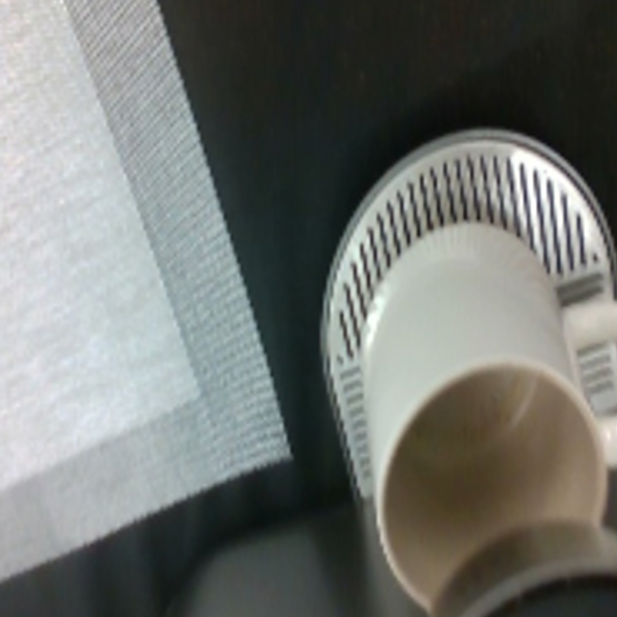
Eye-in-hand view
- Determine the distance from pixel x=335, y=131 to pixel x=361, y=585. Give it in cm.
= 15.5
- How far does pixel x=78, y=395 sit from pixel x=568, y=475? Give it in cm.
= 26.5
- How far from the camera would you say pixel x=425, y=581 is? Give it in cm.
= 36.7
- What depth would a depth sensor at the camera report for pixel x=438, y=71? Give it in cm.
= 39.9
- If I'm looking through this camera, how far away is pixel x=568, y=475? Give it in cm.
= 37.2
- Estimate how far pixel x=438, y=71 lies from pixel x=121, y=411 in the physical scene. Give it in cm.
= 21.8
